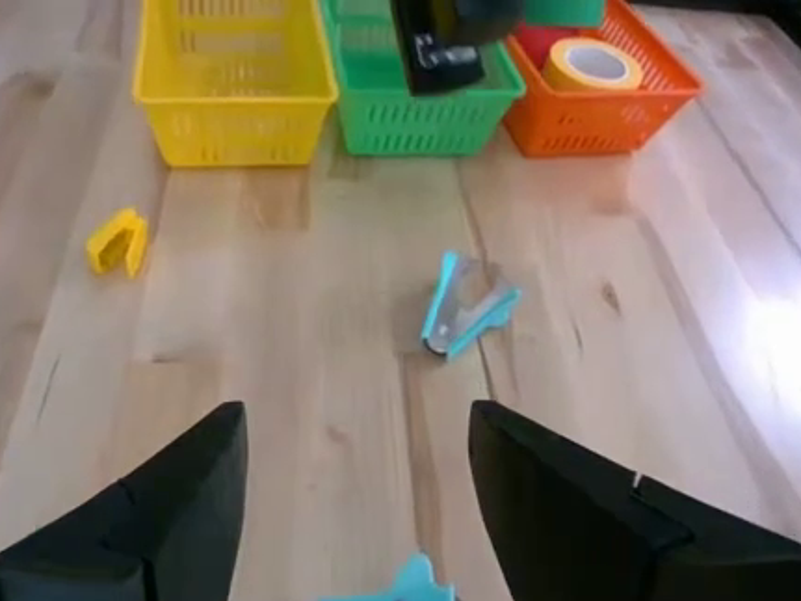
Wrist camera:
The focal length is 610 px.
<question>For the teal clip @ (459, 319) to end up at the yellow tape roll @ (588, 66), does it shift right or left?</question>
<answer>right</answer>
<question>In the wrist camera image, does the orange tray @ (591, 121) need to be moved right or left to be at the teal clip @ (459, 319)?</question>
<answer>left</answer>
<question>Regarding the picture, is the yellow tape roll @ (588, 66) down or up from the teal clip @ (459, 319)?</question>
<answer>up</answer>
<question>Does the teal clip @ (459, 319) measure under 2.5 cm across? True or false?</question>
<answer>false</answer>
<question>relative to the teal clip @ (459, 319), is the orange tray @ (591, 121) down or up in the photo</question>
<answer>up</answer>
